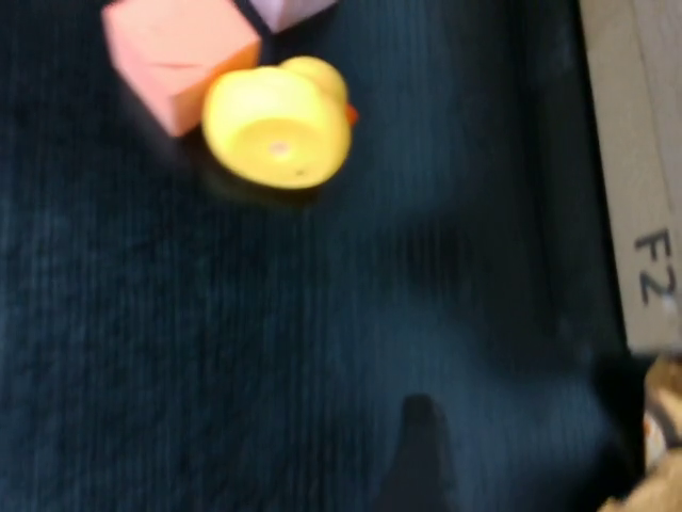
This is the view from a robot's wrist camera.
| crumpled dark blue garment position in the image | Not visible. |
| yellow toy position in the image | column 279, row 128 |
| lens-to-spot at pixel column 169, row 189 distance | 234 mm. |
